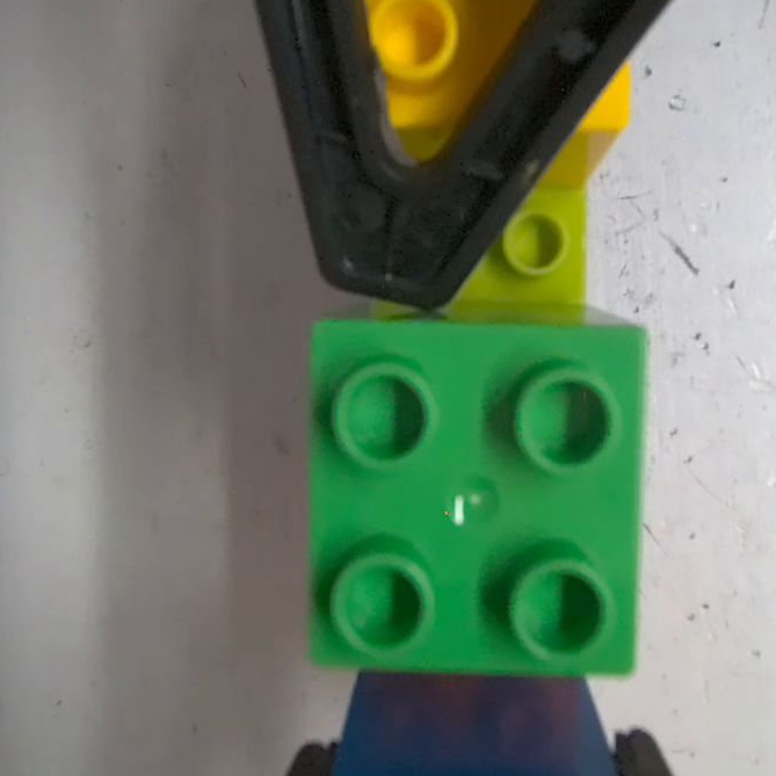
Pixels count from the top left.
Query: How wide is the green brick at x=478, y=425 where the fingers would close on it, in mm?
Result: 33
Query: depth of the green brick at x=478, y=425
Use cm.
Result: 7.9
